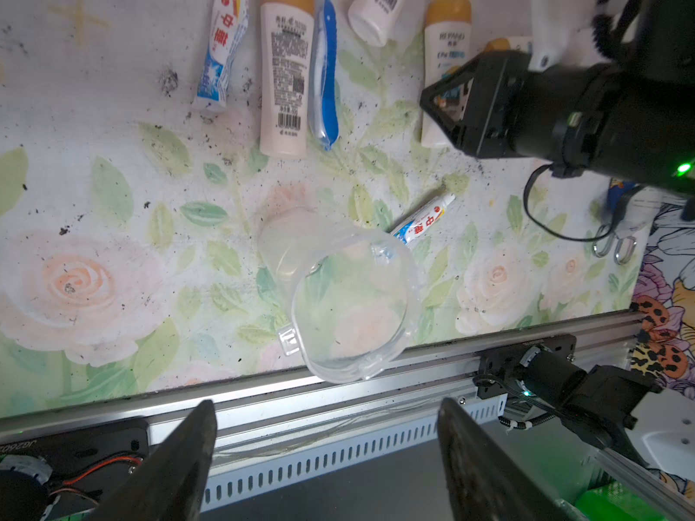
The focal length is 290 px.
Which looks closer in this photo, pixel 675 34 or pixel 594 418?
pixel 675 34

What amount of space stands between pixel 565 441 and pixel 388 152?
24.59 inches

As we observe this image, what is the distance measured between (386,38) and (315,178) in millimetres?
127

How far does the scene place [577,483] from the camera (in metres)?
0.64

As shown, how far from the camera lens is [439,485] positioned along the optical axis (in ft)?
1.49

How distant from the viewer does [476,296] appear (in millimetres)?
399

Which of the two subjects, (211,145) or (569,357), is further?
(569,357)

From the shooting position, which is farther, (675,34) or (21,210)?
(21,210)

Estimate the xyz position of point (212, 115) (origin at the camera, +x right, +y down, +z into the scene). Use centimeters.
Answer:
(-10.9, -10.9, 22.5)

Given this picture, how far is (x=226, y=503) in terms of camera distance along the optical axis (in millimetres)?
307

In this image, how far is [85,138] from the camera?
0.20 m

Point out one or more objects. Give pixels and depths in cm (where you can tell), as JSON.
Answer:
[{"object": "clear plastic cup", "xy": [342, 293]}, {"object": "small toothpaste tube", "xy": [424, 220], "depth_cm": 31.4}]

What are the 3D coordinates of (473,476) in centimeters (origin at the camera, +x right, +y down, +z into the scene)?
(3.2, 5.1, 7.8)

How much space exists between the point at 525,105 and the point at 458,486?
0.755ft

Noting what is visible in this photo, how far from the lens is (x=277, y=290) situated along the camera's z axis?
280mm

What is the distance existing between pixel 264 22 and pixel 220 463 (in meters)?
0.37

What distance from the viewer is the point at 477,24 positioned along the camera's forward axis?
12.13 inches

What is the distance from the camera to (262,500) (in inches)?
12.86
